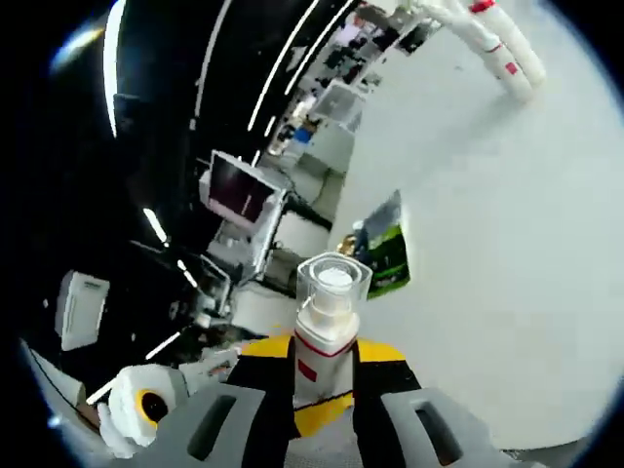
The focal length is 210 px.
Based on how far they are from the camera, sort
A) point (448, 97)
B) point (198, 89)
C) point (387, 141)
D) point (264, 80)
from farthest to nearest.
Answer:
1. point (264, 80)
2. point (198, 89)
3. point (387, 141)
4. point (448, 97)

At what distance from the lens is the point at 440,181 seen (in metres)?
0.231

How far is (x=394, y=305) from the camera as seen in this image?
220 millimetres

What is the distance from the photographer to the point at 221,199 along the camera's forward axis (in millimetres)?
657

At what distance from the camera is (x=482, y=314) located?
124 millimetres

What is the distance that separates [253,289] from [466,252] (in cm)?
160.2

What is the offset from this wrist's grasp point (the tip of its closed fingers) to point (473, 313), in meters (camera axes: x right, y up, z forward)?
(0.112, -0.002, 0.005)

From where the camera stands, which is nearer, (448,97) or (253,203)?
(448,97)

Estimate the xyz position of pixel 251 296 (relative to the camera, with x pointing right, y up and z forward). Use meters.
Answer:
(-0.588, -0.421, 1.538)

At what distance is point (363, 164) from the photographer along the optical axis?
50.0 centimetres

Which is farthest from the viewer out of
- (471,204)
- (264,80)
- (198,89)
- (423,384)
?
(264,80)

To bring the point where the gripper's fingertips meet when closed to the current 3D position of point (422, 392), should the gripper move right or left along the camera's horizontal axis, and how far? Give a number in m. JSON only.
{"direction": "right", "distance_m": 0.021}

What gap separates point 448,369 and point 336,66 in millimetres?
5382

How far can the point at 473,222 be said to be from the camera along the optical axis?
0.548ft

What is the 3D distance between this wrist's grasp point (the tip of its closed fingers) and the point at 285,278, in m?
2.708

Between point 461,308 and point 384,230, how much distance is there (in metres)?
0.173

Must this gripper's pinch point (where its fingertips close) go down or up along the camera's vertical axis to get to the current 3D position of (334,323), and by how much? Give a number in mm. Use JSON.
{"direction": "up", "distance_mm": 19}

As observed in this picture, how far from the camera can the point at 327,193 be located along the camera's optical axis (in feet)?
10.749

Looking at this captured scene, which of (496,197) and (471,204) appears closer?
(496,197)

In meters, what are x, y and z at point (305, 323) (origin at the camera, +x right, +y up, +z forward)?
(-0.009, -0.039, 0.096)

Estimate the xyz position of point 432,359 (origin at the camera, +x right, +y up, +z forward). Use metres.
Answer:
(0.095, -0.102, 0.145)

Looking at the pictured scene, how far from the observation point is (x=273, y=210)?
1.814ft

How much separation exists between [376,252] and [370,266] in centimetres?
2.3

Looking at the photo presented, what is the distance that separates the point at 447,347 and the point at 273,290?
1.502 meters

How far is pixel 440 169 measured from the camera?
23.8 centimetres

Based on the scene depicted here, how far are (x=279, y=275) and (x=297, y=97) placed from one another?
4322 millimetres
